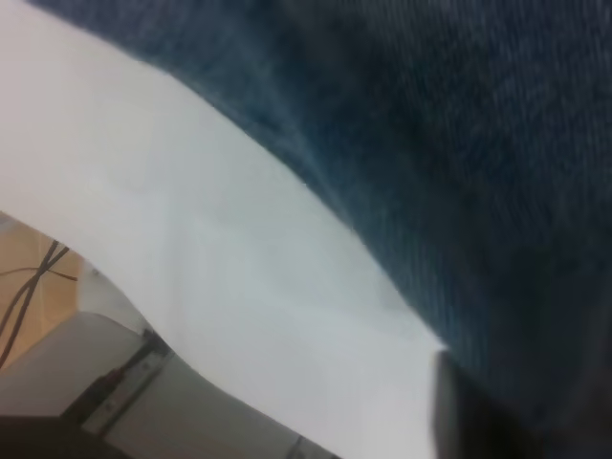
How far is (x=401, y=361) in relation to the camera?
0.512 feet

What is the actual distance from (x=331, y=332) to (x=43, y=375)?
0.52m

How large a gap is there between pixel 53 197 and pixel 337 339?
3.78 inches

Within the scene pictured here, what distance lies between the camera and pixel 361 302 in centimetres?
15.2

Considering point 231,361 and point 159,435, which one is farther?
point 159,435

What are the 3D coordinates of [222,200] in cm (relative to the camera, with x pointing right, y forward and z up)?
(-2.1, 15.5, 0.9)

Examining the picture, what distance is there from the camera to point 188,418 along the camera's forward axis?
48.5 centimetres

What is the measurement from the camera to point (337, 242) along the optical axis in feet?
0.48

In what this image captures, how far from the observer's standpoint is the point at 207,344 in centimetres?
18.3

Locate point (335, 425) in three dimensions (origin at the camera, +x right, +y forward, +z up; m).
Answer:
(0.010, 0.177, -0.058)

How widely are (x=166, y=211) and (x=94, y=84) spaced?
3.8 centimetres

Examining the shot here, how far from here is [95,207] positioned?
174 mm

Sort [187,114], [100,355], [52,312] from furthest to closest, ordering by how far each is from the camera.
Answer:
[52,312], [100,355], [187,114]

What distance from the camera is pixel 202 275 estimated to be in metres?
0.17

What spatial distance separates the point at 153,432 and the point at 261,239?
1.205 ft

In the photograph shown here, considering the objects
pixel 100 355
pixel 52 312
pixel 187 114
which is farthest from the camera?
pixel 52 312

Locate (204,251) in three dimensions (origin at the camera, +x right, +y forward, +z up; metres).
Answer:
(-0.027, 0.165, -0.005)

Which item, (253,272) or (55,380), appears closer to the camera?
(253,272)

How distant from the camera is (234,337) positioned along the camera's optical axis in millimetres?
177

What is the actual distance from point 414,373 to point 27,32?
0.14m

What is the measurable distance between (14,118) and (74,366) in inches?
19.07

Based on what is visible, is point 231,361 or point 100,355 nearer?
point 231,361

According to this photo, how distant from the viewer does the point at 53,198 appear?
179 mm
